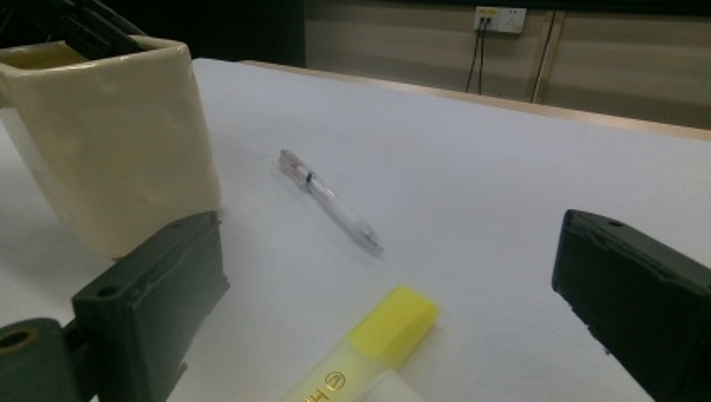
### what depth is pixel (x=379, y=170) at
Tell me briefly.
Depth: 29.6 centimetres.

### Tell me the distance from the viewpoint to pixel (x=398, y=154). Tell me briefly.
Its depth is about 31.8 centimetres.

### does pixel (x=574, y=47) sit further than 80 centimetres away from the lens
yes

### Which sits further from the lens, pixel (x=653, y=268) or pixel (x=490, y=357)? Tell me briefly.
Pixel (x=490, y=357) lies farther out.

